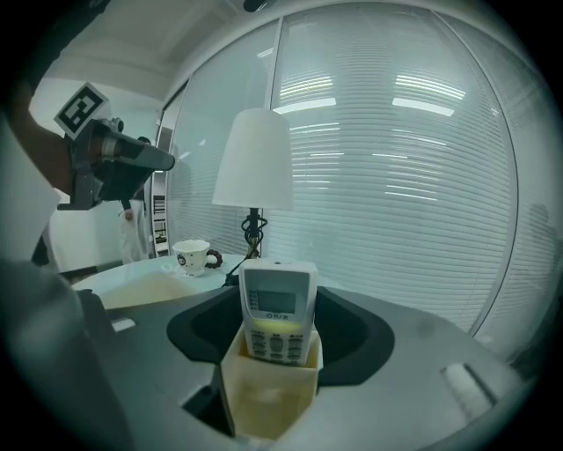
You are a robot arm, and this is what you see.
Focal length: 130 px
Question: Tell me how far into the scene the remote control sits, measured from the camera. Roughly is fine. Write 'n/a' for anything that's not in the picture.
Answer: 78 mm

